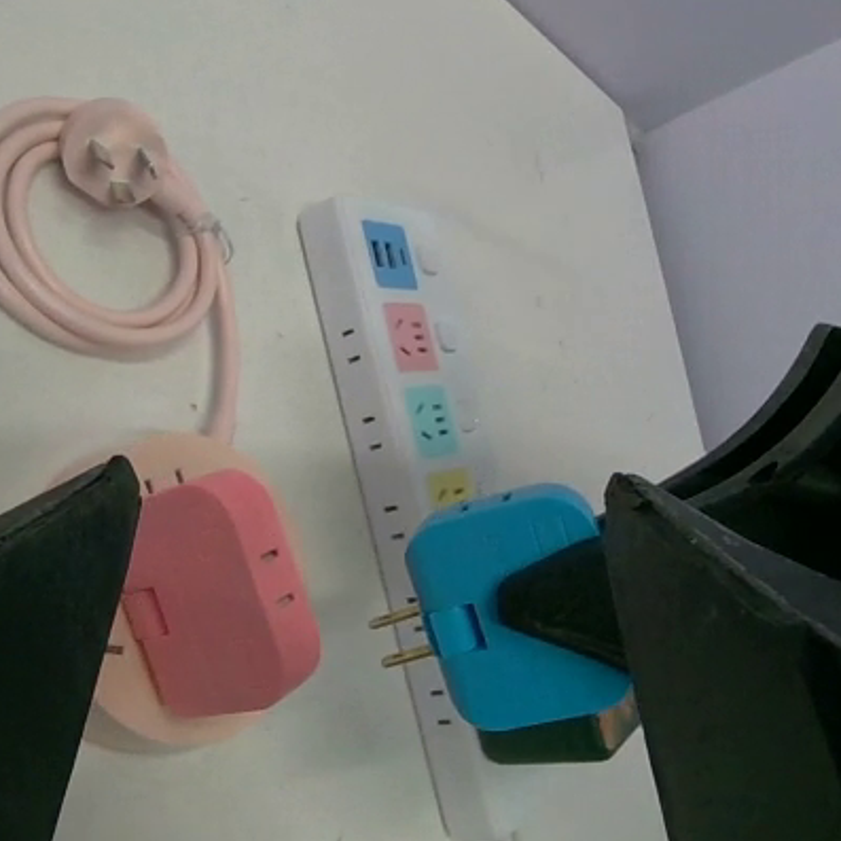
Prompt: Is the power strip too far for the gripper's fingertips, given they can travel 340 mm at most? Return a boolean.
Response: False

Prompt: the move from the plug at (511, 681) to the power strip at (392, 329) in camera left/right, up/down, forward/back?
Response: 35 mm to the left / 111 mm up / 157 mm forward.

